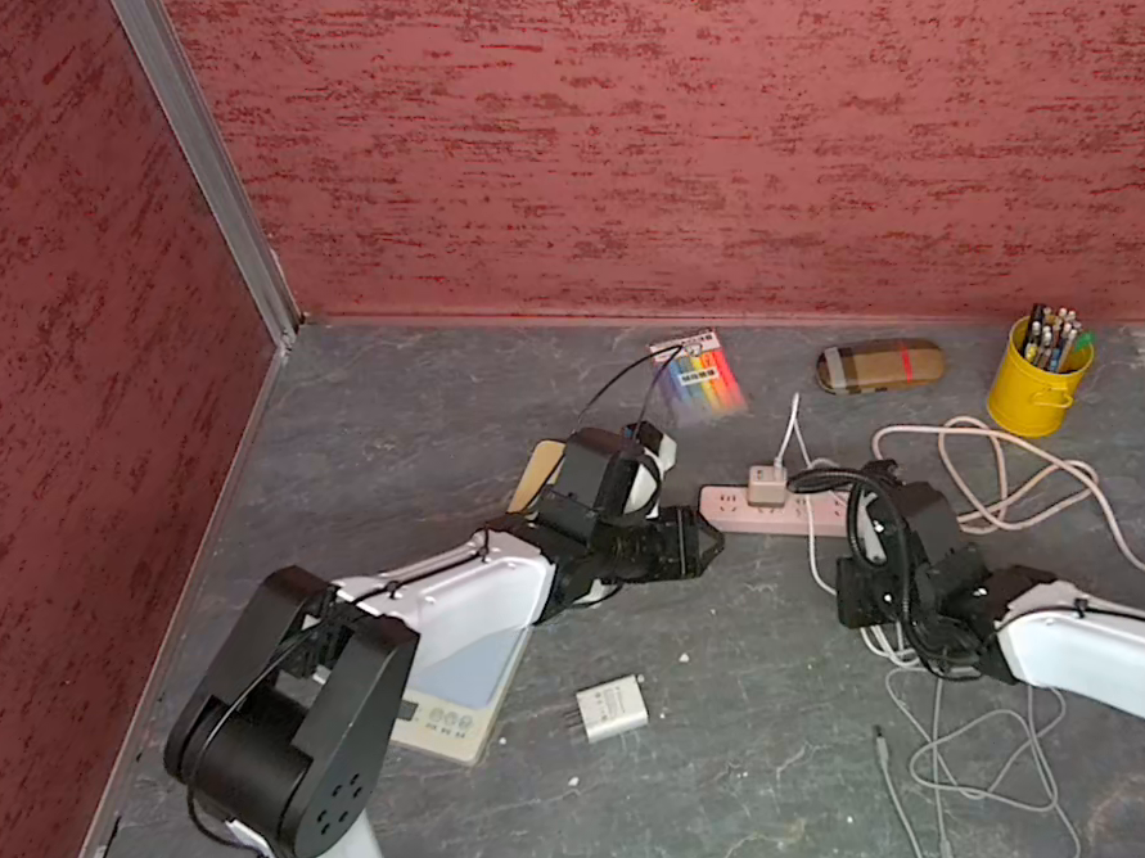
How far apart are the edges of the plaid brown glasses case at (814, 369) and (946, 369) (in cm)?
16.6
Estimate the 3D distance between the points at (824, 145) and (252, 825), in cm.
85.8
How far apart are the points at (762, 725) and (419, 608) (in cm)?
46.5
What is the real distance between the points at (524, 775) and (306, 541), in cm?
37.3
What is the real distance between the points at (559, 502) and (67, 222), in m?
0.525
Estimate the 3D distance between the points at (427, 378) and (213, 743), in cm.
73.9
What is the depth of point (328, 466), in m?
1.093
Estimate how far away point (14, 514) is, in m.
0.772
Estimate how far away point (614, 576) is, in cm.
81.0
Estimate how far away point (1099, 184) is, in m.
1.096
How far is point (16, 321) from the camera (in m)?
0.775
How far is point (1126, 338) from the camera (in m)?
1.234
